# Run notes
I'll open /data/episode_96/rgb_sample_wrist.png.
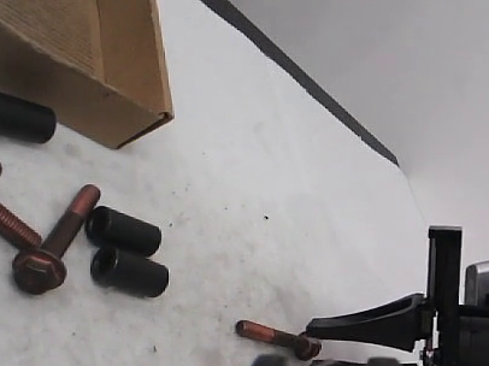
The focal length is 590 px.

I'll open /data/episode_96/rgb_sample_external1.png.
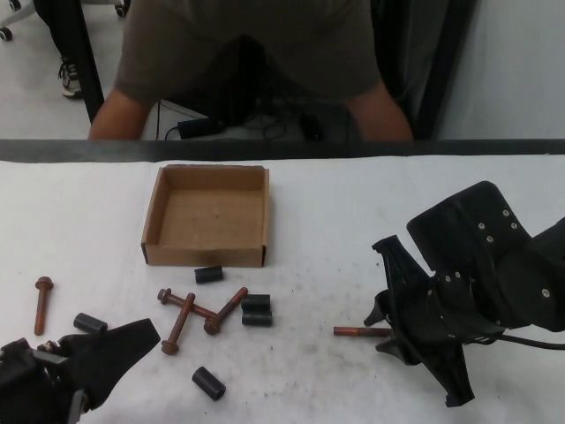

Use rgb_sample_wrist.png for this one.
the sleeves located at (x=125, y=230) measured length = 3.7 centimeters.
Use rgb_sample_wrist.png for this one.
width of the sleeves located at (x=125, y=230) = 1.6 centimeters.
